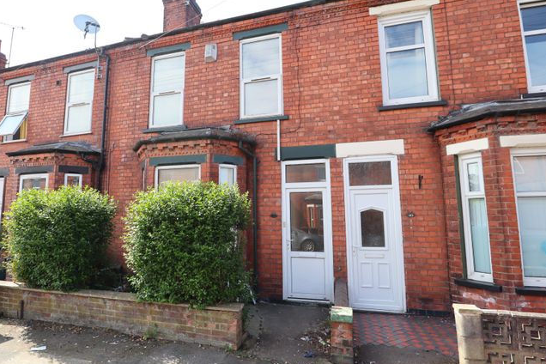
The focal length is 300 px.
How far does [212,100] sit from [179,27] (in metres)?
3.01

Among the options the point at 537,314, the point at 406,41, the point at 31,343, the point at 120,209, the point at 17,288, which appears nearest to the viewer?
the point at 537,314

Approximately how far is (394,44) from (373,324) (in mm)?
5089

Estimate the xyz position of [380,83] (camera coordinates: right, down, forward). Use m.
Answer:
(2.04, -1.86, 5.69)

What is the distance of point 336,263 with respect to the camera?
18.0ft

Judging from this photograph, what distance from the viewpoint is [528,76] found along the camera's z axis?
5102mm

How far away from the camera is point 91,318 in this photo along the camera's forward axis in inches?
176

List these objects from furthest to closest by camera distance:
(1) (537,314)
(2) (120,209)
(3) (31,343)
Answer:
1. (2) (120,209)
2. (3) (31,343)
3. (1) (537,314)

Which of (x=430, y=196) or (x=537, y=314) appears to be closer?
(x=537, y=314)

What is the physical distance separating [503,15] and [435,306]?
5.16m

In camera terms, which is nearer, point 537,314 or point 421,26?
point 537,314

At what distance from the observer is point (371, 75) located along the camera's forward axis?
18.9 feet

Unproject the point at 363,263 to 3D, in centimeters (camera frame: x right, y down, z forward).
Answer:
(163, 147, 540)

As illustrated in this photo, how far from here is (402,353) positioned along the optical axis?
12.3ft

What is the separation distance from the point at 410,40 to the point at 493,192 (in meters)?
3.21

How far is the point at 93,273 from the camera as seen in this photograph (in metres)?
4.95

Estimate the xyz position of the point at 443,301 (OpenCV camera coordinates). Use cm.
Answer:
(282, 198, 498)

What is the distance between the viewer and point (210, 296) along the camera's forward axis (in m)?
3.86

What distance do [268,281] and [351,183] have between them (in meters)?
2.45

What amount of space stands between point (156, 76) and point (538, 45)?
770 cm

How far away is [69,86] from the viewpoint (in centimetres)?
813

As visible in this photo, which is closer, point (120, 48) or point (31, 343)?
point (31, 343)

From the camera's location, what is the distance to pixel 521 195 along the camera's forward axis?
4481 millimetres
